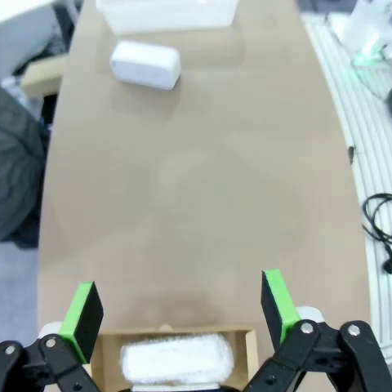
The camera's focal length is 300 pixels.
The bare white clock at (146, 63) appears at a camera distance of 520 millimeters.
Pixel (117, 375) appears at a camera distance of 420 millimeters.
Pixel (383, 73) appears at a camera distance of 767 millimeters.
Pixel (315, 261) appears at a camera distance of 476 millimeters.
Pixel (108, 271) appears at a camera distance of 478 millimeters.
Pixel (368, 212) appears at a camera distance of 632 millimeters.
